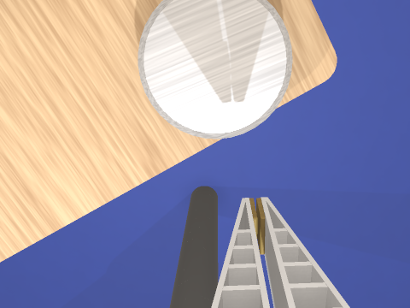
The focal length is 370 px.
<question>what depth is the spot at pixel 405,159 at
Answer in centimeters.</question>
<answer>116.3</answer>
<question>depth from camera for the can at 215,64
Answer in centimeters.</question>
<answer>19.9</answer>
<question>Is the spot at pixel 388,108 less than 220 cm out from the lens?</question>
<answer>yep</answer>
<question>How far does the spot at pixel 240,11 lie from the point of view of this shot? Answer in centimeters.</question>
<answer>19.2</answer>
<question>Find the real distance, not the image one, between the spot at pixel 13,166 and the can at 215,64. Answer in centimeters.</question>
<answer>15.7</answer>
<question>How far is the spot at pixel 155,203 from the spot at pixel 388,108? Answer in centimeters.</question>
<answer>80.0</answer>
